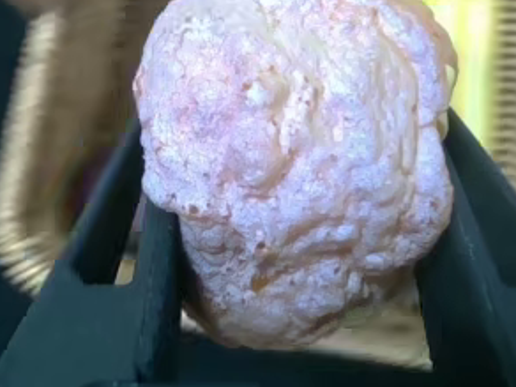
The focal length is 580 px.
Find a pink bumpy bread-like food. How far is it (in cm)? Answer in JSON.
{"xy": [294, 87], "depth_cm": 7.9}
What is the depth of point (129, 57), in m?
0.244
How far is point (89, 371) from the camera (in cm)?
6.4
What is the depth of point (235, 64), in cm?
7.9
